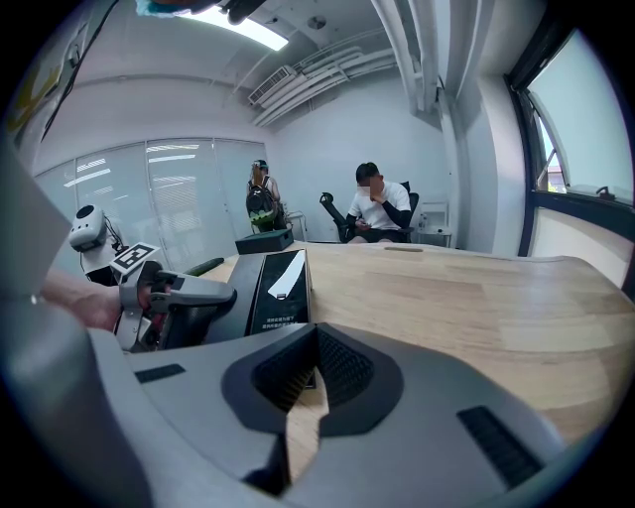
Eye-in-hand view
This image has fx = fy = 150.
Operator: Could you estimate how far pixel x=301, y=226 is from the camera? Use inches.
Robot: 109.5 inches.
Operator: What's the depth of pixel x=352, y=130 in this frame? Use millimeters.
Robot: I'd estimate 1922 millimeters.
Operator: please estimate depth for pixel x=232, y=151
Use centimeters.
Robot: Depth: 228.3 centimeters.
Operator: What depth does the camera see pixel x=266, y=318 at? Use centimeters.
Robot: Somewhere near 15.7 centimeters.
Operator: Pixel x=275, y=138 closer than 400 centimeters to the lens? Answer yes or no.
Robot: Yes.
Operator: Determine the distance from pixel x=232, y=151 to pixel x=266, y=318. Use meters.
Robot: Estimated: 3.242 meters.
